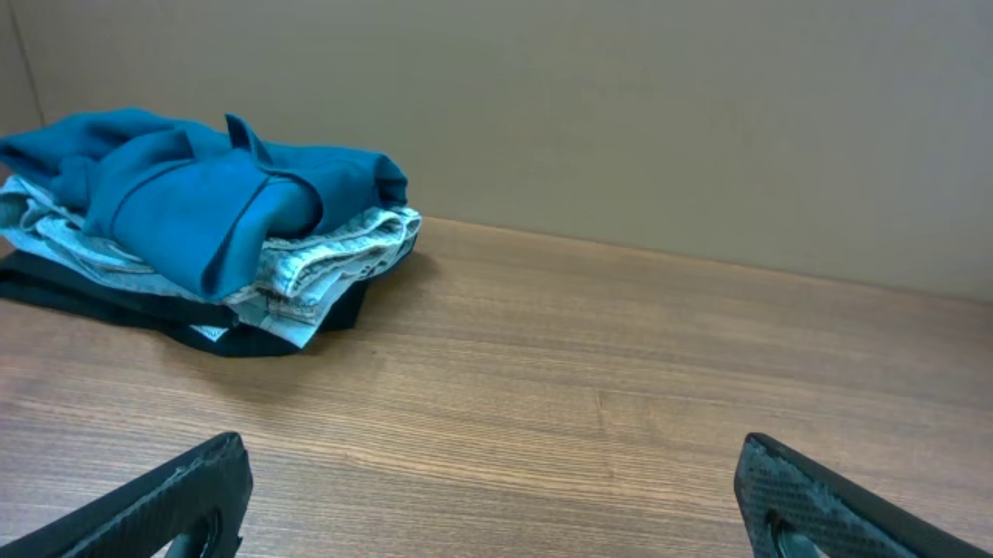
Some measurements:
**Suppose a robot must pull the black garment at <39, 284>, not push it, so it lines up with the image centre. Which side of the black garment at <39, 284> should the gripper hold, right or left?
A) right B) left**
A

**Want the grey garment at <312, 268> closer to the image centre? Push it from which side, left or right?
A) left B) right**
A

